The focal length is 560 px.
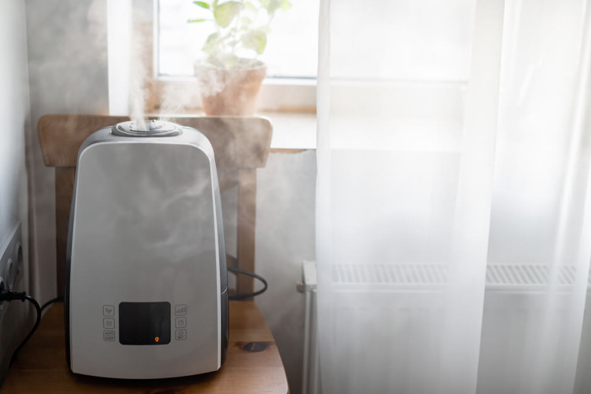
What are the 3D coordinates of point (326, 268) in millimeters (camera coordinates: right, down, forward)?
(56, 130, 1007)

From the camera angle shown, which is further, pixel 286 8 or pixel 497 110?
pixel 286 8

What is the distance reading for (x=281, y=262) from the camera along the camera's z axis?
1.25m

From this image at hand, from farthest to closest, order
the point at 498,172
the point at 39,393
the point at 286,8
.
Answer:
1. the point at 286,8
2. the point at 498,172
3. the point at 39,393

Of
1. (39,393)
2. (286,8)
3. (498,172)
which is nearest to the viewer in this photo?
(39,393)

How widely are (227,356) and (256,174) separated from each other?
37 centimetres

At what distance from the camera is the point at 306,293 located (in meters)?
1.11

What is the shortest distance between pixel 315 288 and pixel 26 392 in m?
0.53

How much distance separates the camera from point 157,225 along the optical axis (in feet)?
2.61

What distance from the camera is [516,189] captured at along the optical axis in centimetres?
102

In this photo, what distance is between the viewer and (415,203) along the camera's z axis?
3.33 feet

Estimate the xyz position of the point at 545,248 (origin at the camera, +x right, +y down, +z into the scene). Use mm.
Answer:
(481, 98, 1066)

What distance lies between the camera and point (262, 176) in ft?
3.92

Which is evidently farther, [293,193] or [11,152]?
[293,193]

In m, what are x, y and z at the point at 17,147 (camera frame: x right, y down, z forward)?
(-0.50, -0.09, 1.01)

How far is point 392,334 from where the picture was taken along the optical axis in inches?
42.7

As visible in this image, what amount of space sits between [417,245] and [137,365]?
0.54 meters

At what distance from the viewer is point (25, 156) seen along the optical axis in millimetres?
1077

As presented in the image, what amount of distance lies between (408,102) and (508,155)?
0.21 metres

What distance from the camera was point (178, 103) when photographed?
133 centimetres

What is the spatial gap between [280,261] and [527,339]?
1.75 ft

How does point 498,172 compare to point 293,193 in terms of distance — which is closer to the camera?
point 498,172

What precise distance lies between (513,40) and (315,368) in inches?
28.4
